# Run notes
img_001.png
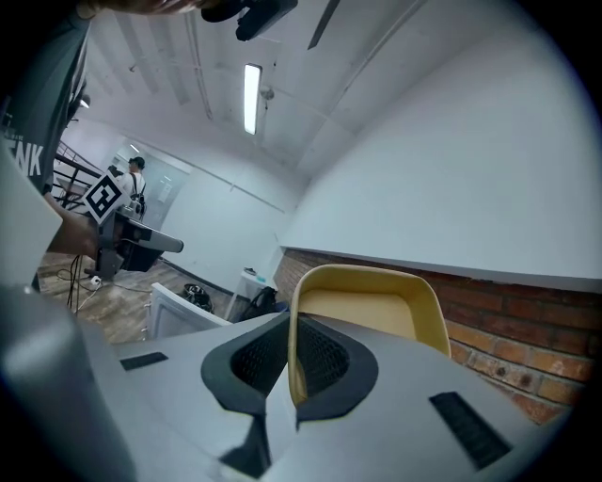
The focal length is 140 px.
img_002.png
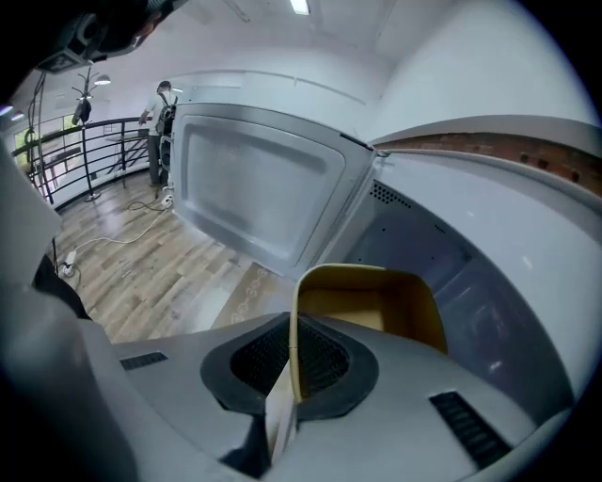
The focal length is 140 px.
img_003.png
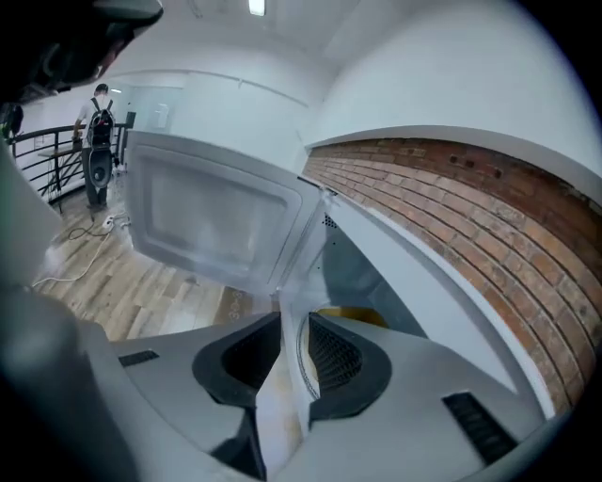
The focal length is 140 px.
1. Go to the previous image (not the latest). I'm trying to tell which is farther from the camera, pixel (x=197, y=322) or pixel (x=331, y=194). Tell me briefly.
pixel (x=197, y=322)
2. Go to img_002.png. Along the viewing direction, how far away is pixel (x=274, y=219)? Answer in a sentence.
The depth is 0.22 m.
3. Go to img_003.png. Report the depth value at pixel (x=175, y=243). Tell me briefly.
Depth: 0.22 m.
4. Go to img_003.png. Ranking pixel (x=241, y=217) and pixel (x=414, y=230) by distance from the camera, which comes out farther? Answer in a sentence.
The farther one is pixel (x=414, y=230).
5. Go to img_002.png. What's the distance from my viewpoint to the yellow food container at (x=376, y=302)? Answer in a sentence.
It's about 0.14 m away.
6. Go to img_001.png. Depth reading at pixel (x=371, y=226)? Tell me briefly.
Looks like 0.70 m.
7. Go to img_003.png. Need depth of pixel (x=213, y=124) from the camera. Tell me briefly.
About 1.77 m.
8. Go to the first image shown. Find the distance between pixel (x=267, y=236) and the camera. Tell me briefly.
Somewhere near 2.86 m.
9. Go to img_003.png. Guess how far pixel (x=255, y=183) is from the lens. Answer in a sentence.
The camera is 0.17 m from pixel (x=255, y=183).
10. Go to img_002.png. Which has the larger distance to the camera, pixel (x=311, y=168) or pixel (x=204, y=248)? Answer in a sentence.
Pixel (x=204, y=248) is further.
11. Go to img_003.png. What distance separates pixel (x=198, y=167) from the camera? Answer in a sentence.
It's about 0.16 m away.
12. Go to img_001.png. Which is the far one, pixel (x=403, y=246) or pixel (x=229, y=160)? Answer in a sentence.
Pixel (x=229, y=160) sits farther back.
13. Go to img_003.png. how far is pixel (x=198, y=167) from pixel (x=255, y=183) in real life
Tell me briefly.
Looks like 0.09 m.
